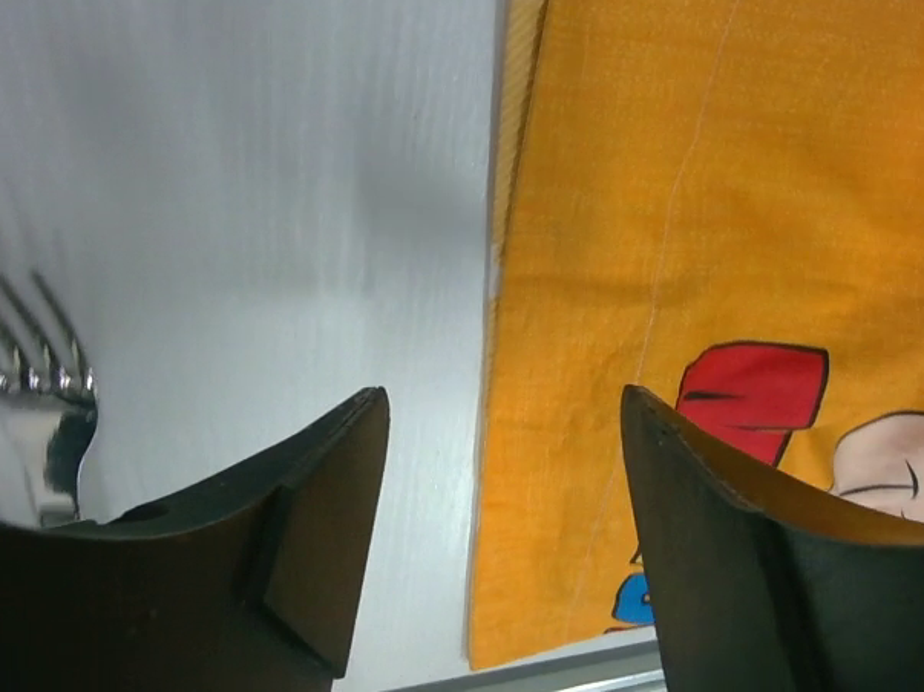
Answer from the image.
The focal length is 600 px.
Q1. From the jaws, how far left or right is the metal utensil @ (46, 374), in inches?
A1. left: 4.8 in

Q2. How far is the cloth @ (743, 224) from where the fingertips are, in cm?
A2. around 9.8 cm

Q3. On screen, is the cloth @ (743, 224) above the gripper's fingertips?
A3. yes

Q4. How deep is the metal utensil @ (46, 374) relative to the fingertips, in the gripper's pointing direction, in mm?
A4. around 9 mm

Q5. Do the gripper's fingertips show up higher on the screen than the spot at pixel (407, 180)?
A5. no

